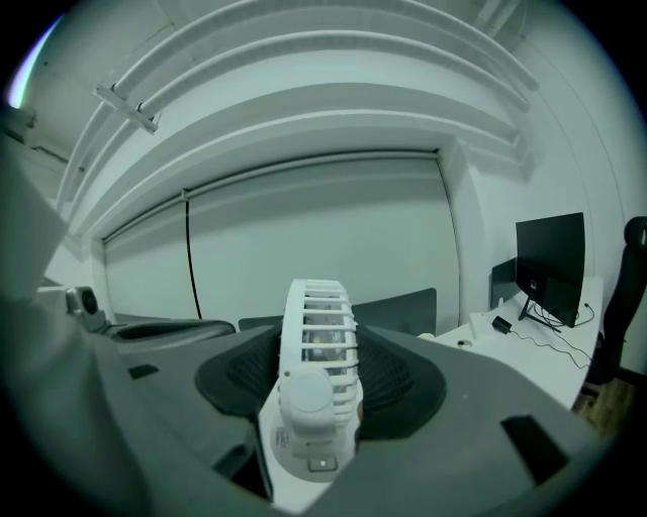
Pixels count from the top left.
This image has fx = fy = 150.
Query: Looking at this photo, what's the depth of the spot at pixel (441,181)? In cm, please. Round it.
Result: 79 centimetres.
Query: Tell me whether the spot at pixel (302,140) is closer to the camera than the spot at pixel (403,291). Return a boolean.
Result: True
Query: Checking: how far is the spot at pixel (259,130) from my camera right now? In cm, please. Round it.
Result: 61 centimetres.
